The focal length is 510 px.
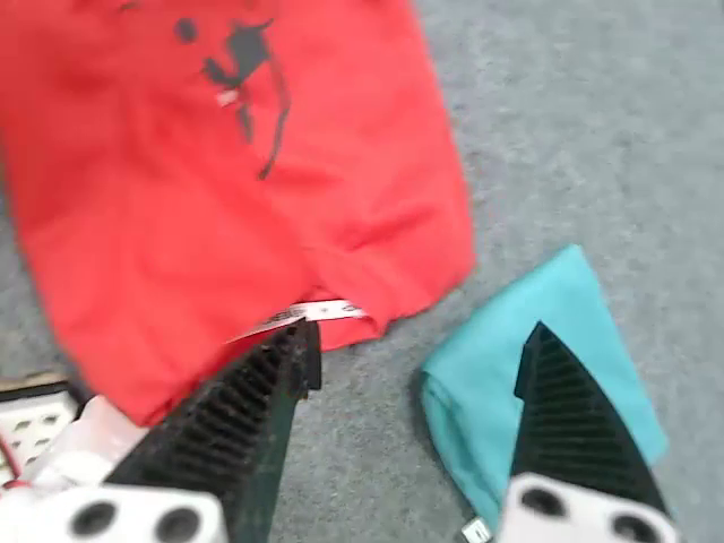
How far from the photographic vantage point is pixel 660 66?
36.6 centimetres

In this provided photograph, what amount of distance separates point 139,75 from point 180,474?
205 mm

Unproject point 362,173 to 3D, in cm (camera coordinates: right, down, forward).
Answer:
(0.4, -5.0, 28.0)

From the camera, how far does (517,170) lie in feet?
1.059

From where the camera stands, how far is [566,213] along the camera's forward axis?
0.340 meters

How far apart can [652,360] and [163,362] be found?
344mm

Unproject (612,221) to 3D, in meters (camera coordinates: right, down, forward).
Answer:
(0.178, -0.031, 0.357)

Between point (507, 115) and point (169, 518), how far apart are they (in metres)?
0.300

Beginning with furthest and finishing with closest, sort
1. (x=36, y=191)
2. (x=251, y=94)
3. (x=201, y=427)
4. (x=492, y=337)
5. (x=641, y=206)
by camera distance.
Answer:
(x=641, y=206) > (x=492, y=337) > (x=251, y=94) > (x=36, y=191) > (x=201, y=427)

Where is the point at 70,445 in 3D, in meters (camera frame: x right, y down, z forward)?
(-0.114, 0.072, 0.206)

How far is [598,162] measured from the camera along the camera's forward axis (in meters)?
0.349

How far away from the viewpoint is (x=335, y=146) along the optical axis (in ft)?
0.897

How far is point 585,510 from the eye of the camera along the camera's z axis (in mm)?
74

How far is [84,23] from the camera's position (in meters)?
0.224

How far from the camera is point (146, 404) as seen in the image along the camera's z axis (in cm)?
23.5

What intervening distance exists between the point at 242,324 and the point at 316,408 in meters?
0.065

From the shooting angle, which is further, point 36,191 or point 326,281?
point 326,281

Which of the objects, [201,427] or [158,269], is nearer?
[201,427]

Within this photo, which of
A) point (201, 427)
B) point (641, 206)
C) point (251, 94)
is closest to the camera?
point (201, 427)

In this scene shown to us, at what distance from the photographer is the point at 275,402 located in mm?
104

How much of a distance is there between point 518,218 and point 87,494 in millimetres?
294

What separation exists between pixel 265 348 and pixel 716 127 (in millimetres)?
423

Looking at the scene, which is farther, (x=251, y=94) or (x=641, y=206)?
(x=641, y=206)
